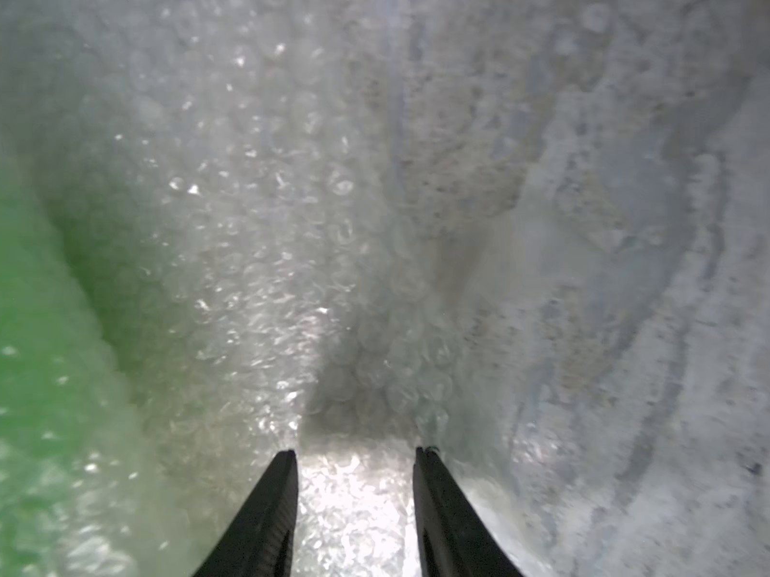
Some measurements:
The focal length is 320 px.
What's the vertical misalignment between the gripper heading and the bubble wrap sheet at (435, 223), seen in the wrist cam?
up by 6.3 centimeters
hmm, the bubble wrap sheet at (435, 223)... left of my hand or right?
right
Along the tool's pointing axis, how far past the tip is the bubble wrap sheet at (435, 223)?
2.3 centimeters
